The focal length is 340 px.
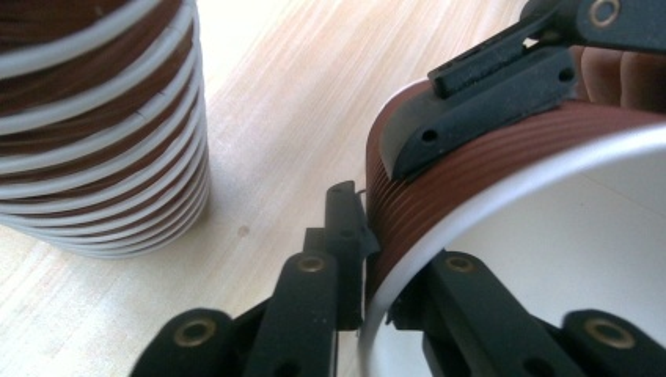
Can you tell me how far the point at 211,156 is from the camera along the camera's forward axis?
204mm

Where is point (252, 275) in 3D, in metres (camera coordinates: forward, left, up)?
(0.189, 0.045, -0.048)

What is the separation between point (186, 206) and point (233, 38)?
13.6 cm

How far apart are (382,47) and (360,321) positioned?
247 mm

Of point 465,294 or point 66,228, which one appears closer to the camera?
point 465,294

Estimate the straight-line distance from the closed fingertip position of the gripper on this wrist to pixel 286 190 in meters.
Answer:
0.105

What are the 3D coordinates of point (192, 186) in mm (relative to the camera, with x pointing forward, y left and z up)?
(149, 62, 1)

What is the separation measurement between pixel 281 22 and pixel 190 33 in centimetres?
18.8

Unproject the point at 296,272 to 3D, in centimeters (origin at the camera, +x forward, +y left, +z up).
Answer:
(6.9, 0.8, -1.7)

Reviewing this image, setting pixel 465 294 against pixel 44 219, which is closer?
pixel 465 294

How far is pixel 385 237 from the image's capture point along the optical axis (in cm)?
7.9

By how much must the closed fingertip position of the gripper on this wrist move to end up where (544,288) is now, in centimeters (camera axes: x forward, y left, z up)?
(1.3, -6.9, -3.0)

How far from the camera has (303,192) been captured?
214 millimetres

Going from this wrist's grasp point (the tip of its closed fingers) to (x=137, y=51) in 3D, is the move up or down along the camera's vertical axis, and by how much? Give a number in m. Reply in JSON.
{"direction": "up", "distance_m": 0.035}

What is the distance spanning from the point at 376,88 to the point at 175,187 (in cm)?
17.4

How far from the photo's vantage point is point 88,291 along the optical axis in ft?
0.538

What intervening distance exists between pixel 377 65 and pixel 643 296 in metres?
0.214

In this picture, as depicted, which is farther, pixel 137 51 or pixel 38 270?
pixel 38 270

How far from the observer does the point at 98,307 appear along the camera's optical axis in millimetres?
163

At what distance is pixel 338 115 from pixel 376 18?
4.18 inches

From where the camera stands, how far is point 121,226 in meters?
0.130

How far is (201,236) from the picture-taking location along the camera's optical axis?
0.188 m

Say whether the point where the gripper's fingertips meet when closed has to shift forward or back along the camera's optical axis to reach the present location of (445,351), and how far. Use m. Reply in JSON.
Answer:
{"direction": "back", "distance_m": 0.045}

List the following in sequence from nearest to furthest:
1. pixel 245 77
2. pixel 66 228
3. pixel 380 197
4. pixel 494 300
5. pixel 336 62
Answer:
pixel 494 300
pixel 380 197
pixel 66 228
pixel 245 77
pixel 336 62

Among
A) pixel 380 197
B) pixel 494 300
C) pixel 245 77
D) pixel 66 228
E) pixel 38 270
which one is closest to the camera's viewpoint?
pixel 494 300

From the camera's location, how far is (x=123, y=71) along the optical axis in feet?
0.220

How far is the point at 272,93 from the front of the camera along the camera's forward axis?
0.231 metres
